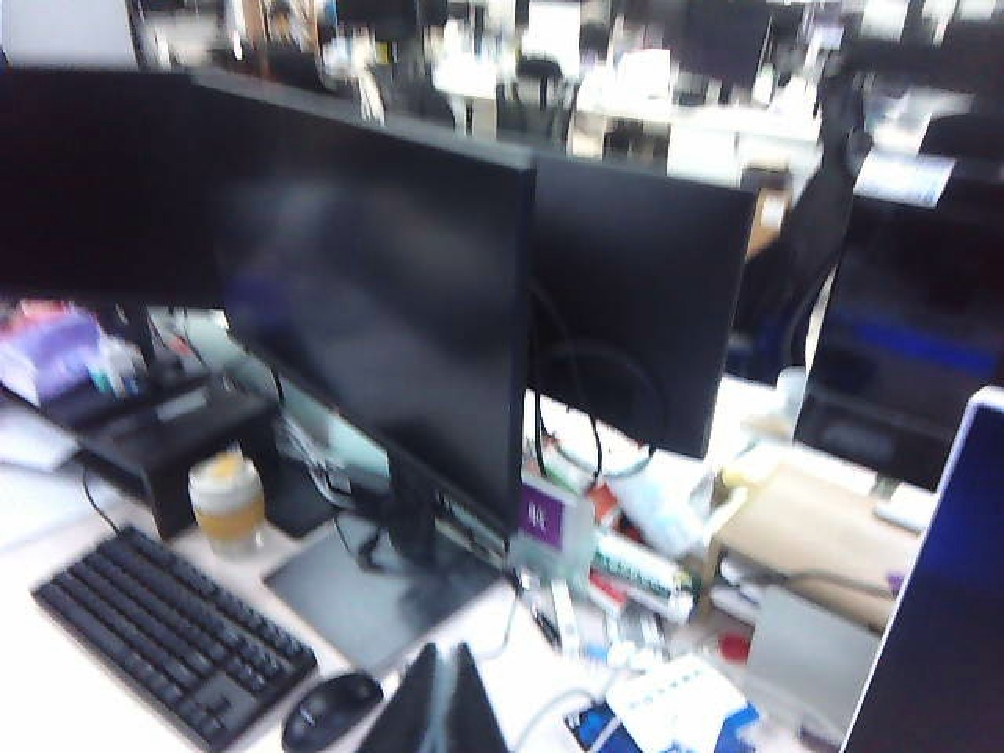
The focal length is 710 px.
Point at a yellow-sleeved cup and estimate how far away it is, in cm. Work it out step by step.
Pixel: (225, 485)
Edge pixels: (218, 455), (240, 555)
Size in the image = √((240 − 218)² + (555 − 455)²) = 102 px
True size ≈ 13.6 cm
Distance = focal length × true size / size in the image = 710 × 13.6 / 102 = 94.7 cm
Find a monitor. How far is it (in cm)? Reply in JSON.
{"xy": [639, 250], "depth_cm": 78.2}
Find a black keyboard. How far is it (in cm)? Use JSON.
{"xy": [210, 662], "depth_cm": 77.8}
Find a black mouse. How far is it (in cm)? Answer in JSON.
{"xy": [336, 705], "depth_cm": 73.8}
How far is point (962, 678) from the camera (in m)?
0.438
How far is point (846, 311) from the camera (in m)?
0.738
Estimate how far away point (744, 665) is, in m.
0.803
